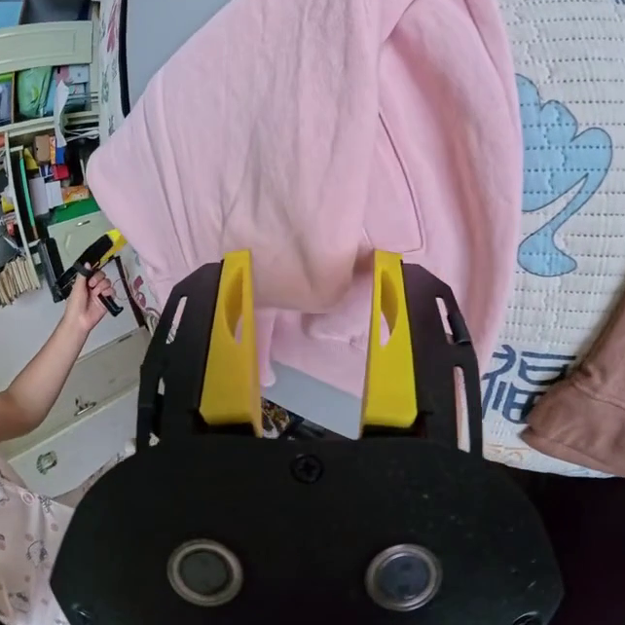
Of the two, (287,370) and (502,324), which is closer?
(502,324)

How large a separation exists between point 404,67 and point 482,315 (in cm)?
22.8

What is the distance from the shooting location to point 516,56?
0.359 feet

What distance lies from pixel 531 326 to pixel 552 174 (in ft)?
0.45

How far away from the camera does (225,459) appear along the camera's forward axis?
53mm

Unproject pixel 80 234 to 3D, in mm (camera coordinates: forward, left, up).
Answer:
(2215, 2471, 705)

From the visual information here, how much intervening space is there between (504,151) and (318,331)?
269 millimetres

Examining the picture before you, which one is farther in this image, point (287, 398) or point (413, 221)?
point (287, 398)

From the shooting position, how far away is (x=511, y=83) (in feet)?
0.41

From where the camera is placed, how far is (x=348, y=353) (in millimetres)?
339

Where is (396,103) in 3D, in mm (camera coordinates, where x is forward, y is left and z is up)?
(182, -73, 173)

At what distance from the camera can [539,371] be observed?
0.740ft

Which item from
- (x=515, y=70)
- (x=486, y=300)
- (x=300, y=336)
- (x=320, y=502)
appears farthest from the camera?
(x=300, y=336)

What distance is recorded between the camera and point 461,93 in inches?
5.82

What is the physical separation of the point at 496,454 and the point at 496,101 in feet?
1.30

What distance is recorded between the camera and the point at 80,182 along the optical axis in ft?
7.31

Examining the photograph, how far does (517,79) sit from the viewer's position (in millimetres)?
120

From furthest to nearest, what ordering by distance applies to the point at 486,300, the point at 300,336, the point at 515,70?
1. the point at 300,336
2. the point at 486,300
3. the point at 515,70

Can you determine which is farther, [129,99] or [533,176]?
[129,99]

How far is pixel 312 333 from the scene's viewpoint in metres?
0.35

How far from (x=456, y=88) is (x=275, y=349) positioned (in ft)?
1.31

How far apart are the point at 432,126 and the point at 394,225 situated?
95mm

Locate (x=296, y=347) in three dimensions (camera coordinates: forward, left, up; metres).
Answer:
(0.393, 0.023, -0.049)
